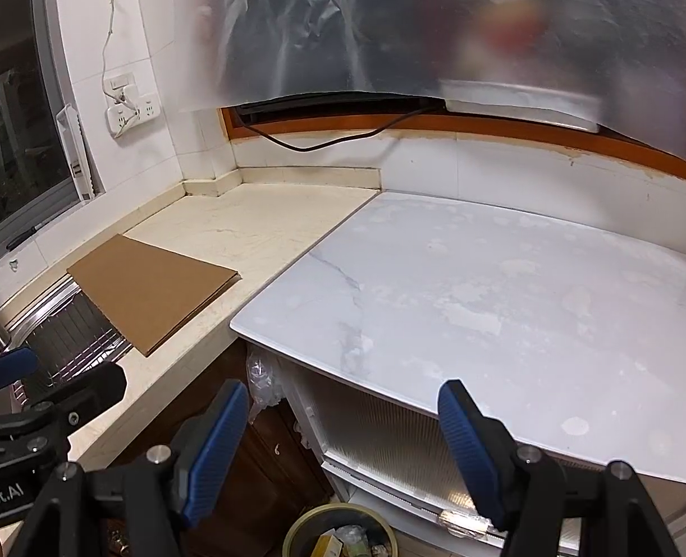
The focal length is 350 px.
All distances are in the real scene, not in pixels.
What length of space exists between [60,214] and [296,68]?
2.235 ft

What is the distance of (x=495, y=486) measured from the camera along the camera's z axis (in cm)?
6.5

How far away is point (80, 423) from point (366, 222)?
1.563ft

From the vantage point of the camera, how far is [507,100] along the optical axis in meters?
0.372

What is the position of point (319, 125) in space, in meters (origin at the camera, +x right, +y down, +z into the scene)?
(-0.046, -0.297, 0.618)

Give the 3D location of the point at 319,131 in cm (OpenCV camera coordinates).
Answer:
(-4.6, -28.7, 62.6)

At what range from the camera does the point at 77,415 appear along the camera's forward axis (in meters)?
0.088

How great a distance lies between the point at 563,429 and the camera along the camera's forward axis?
20.4cm

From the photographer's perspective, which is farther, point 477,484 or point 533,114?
point 533,114

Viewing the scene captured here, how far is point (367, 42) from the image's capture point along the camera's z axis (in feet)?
1.443

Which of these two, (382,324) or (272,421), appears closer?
(382,324)

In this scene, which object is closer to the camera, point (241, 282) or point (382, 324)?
point (382, 324)

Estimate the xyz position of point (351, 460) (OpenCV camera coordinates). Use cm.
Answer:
(1.4, 29.8, 50.8)

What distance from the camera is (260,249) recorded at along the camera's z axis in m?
0.502

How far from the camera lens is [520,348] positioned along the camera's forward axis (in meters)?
0.280

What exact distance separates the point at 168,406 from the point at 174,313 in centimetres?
11.5

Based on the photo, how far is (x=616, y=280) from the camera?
32.3cm

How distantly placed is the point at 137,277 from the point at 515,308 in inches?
21.38

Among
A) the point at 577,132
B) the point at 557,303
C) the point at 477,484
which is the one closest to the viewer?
the point at 477,484

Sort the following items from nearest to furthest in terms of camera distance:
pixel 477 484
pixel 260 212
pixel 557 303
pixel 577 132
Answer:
pixel 477 484 → pixel 557 303 → pixel 577 132 → pixel 260 212

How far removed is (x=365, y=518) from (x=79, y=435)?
62.0cm

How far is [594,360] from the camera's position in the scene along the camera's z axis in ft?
0.810

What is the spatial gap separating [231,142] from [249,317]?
22.87 inches
